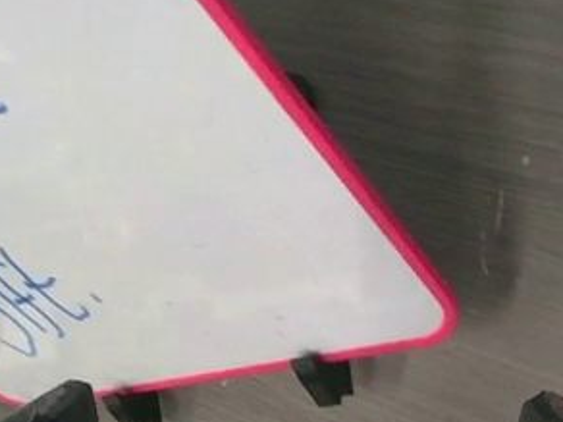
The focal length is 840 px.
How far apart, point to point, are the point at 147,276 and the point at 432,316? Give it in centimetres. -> 13.3
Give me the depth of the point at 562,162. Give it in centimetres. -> 36.2
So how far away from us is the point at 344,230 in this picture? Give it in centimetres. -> 32.2
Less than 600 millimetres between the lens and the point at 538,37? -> Yes
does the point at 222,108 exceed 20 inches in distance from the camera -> No
